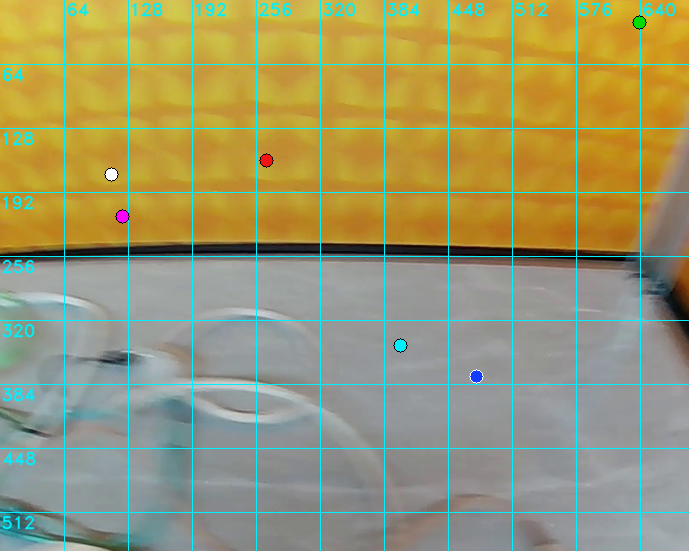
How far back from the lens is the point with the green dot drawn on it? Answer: 17.6 inches
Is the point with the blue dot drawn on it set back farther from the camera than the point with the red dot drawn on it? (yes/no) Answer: no
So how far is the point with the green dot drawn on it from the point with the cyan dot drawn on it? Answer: 14.7 inches
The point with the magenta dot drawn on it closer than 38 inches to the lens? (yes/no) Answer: yes
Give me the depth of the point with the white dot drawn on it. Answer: 19.6 inches
